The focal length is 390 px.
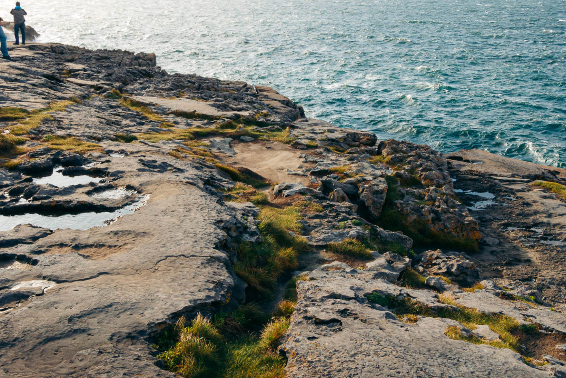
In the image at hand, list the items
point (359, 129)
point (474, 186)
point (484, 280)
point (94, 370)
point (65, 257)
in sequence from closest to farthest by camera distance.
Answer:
1. point (94, 370)
2. point (65, 257)
3. point (484, 280)
4. point (474, 186)
5. point (359, 129)

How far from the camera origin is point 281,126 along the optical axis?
29148 millimetres

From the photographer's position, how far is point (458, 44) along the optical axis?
242ft

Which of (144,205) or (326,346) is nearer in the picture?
(326,346)

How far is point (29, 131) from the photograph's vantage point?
16807 mm

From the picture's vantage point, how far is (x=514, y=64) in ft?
195

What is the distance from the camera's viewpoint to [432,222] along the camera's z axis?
18.3 m

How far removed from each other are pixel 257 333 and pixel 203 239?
2.82 meters

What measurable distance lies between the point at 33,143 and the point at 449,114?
41.0m

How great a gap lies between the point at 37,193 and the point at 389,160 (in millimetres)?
18667

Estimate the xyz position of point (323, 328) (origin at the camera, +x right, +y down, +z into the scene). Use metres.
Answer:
(0.81, 2.77, 7.77)

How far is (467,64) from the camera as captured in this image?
203 ft

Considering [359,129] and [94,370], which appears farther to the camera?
[359,129]

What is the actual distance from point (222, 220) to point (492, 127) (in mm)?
37937

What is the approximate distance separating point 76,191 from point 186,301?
668 centimetres

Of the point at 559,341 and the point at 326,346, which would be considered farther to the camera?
the point at 559,341

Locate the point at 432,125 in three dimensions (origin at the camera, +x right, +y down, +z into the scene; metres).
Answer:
(15.91, -6.76, 41.34)

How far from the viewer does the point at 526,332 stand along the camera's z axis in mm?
10186

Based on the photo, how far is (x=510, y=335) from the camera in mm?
9694

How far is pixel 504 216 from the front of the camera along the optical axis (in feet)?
67.2

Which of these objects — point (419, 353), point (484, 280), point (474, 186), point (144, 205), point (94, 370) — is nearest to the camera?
point (94, 370)

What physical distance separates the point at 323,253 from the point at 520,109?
4161cm

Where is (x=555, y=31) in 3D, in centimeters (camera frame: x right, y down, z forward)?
(5567, -3224, 7938)
